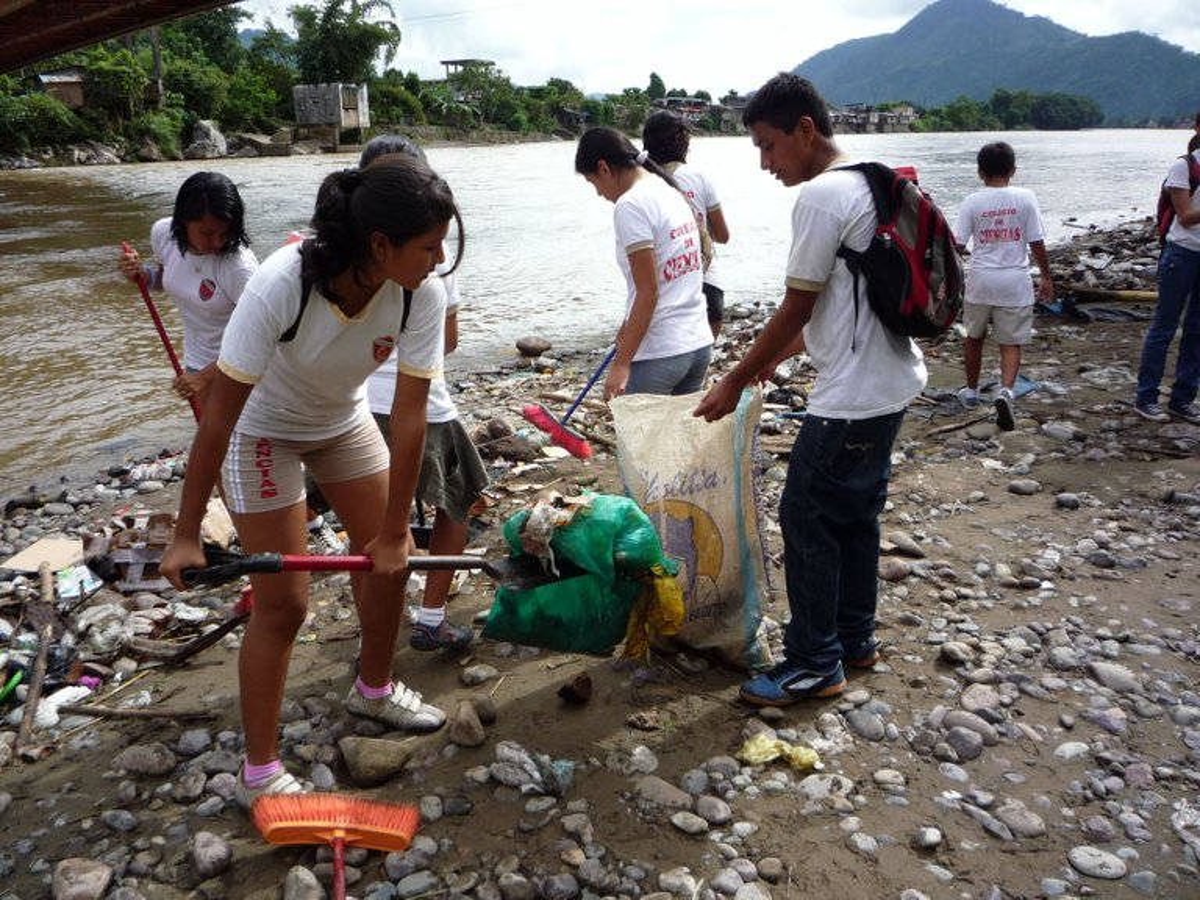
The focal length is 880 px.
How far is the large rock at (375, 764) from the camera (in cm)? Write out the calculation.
Edges: (339, 753), (411, 753)
Physical size ≈ 22.4 cm
Apparent size = 411 - 339 = 72 px
Distance from the camera = focal length × physical size / apparent size = 880 × 22.4 / 72 = 273.8 cm
